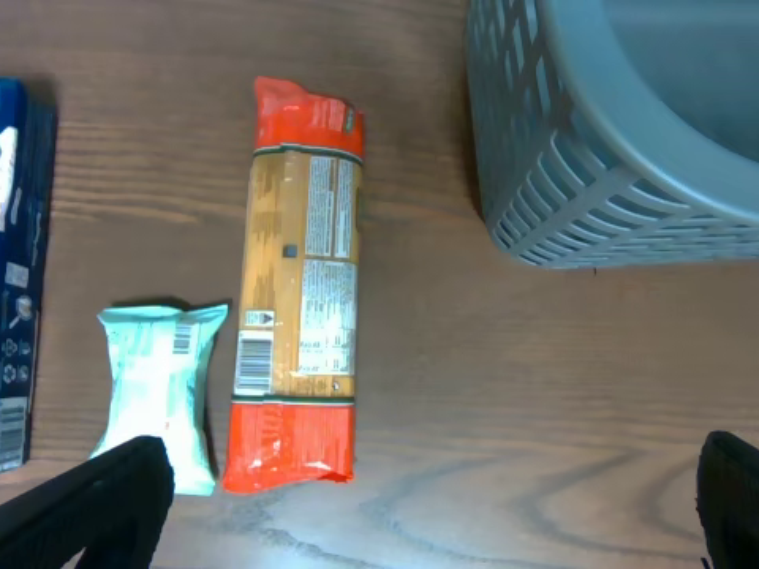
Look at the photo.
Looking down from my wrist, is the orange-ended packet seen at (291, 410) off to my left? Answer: yes
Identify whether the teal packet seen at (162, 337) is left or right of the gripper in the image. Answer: Left, judging by the image.
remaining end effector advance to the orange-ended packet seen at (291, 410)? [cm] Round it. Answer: Estimated 20 centimetres.
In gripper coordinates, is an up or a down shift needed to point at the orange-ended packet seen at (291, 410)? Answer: Shift down.
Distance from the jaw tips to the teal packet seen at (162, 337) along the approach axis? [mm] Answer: 222 millimetres more.
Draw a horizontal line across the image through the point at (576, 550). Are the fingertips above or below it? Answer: In the image, the fingertips are above the point at (576, 550).
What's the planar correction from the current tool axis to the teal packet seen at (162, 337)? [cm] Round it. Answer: It's 17 centimetres left and 11 centimetres down in the gripper's frame.
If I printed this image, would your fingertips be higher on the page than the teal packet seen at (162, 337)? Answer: No.
